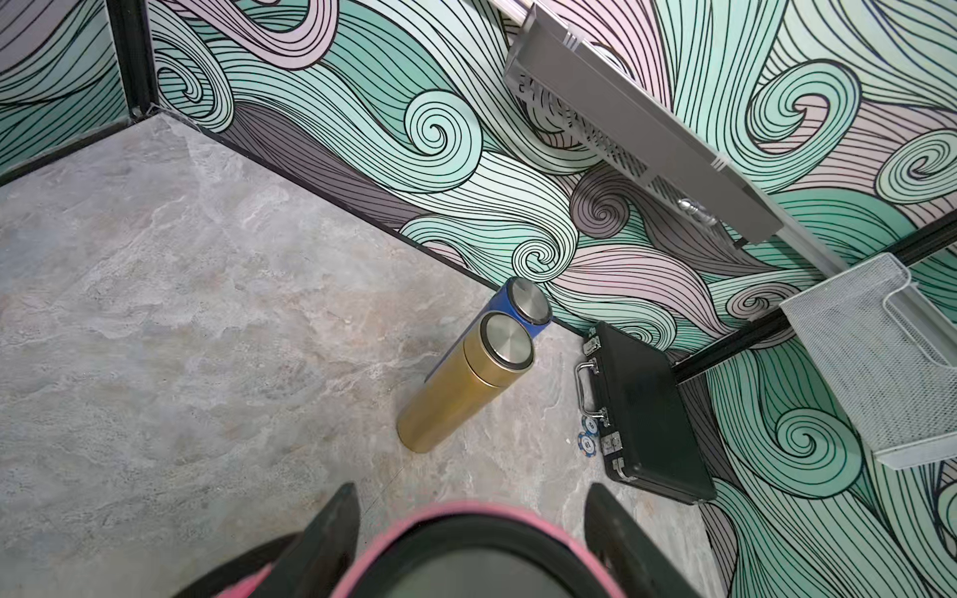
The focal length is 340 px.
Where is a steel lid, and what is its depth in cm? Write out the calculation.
Pixel: (530, 302)
Endpoints: (513, 278), (546, 323)
Size in pixels = sqrt((546 - 513)**2 + (323 - 278)**2) = 56 px
Actual size ~ 5.7 cm
Depth = focal length * actual size / size in pixels = 340 * 5.7 / 56 = 34.6 cm
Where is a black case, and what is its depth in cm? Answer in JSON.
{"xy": [649, 445], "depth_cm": 57.7}
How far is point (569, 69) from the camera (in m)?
0.34
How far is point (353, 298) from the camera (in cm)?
52.7
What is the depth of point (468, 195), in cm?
63.1
